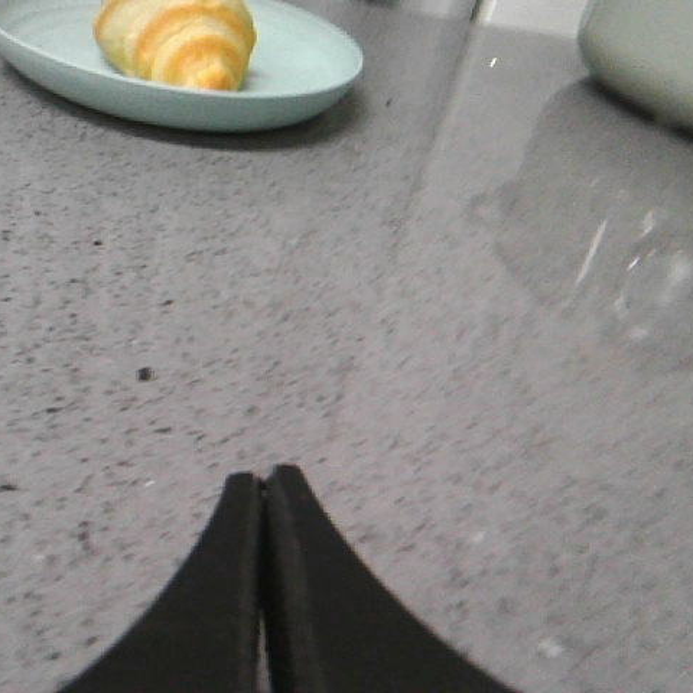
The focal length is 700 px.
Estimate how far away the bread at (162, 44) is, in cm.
36.3
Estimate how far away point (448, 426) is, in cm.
20.6
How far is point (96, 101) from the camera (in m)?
0.316
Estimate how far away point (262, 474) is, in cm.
17.8
